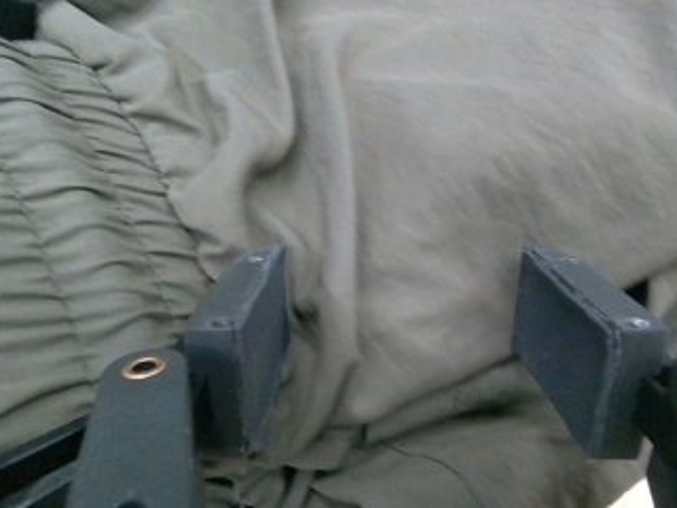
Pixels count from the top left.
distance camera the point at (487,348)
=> About 11.6 cm
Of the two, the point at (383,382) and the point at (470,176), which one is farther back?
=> The point at (470,176)
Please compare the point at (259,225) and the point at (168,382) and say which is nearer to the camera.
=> The point at (168,382)
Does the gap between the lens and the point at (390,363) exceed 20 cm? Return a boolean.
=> False
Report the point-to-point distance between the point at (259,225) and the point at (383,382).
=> About 6.4 cm
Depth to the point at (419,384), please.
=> About 11.3 cm
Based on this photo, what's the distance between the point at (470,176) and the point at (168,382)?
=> About 10.4 cm
